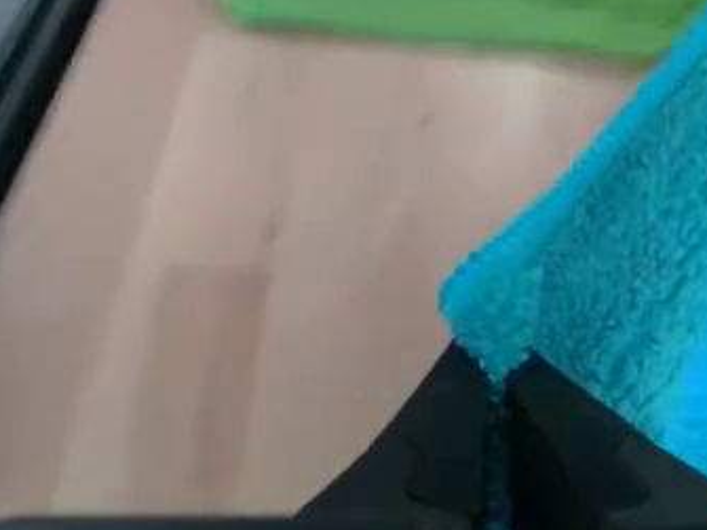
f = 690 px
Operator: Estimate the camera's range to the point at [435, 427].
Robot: 7.2 centimeters
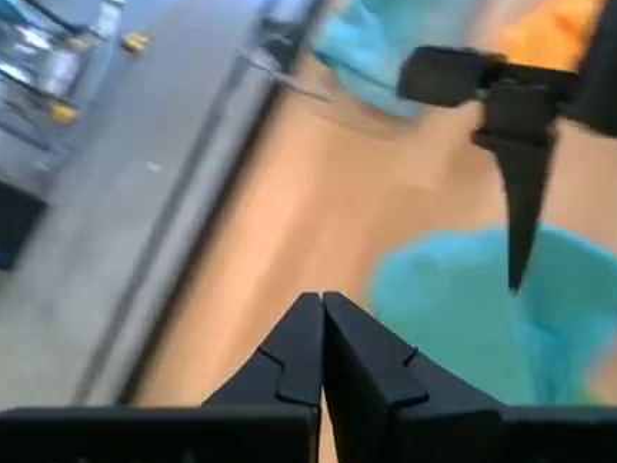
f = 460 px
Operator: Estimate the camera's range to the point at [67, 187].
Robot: 258.7 centimeters
